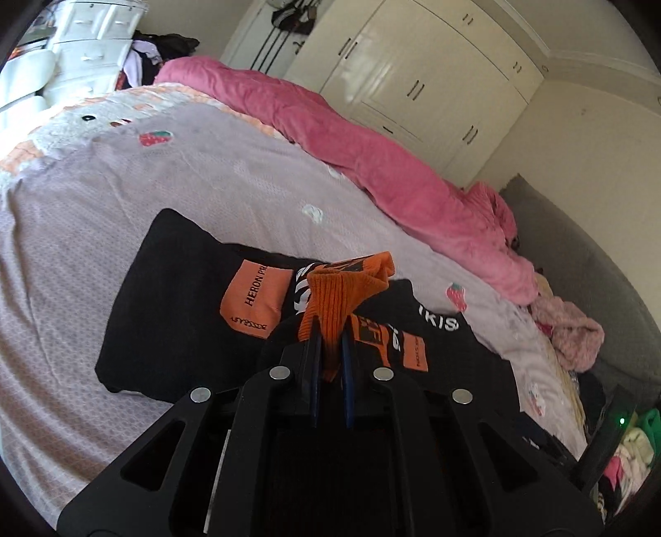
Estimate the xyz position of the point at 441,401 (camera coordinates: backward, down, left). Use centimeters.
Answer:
(-6.6, 4.3, -3.5)

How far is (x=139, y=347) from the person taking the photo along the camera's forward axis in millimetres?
112

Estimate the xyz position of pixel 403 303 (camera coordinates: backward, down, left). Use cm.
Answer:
(-31.3, 5.1, -9.3)

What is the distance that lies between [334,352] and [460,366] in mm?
280

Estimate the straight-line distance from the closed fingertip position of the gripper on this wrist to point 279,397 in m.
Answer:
0.07

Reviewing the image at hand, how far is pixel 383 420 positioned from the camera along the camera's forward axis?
0.199ft

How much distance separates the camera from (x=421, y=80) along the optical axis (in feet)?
6.50

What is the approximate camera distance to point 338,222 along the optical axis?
0.39m

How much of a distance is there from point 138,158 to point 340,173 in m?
0.41

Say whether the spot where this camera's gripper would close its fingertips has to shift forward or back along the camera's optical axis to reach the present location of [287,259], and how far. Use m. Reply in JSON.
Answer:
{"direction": "forward", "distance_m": 0.128}

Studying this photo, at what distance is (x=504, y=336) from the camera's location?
45.8 cm

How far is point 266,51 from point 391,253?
10.695ft

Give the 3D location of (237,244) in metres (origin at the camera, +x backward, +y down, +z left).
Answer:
(-0.226, -0.018, 0.086)

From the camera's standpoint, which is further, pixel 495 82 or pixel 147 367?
pixel 495 82

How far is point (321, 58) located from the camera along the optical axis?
1.89 meters

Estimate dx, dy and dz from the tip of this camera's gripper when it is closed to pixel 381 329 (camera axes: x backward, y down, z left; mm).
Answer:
(-115, 32, -51)

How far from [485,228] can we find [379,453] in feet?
2.07

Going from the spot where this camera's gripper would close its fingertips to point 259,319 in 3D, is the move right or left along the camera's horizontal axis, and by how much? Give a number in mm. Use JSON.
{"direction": "left", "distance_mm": 45}

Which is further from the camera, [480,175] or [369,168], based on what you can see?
[480,175]

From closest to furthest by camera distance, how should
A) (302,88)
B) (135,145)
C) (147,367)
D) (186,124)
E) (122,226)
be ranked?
1. (147,367)
2. (122,226)
3. (135,145)
4. (186,124)
5. (302,88)

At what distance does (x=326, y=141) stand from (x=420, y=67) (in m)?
2.32

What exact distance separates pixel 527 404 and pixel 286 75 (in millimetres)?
2842

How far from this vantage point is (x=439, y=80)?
6.384 feet

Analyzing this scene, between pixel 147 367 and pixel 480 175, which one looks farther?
pixel 480 175

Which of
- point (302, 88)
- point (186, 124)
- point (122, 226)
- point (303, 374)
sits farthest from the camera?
point (302, 88)

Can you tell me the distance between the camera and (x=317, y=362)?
82 millimetres

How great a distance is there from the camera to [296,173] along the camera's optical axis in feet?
1.40
